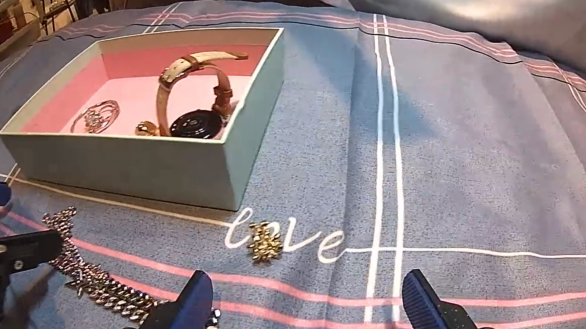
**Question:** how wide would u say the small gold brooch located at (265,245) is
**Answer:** 1.7 centimeters, roughly.

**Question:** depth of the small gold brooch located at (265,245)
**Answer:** It's 15.4 centimeters away.

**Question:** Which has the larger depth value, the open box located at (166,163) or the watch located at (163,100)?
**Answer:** The watch, it's more distant.

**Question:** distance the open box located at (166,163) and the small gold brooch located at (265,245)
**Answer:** ~6.5 centimeters

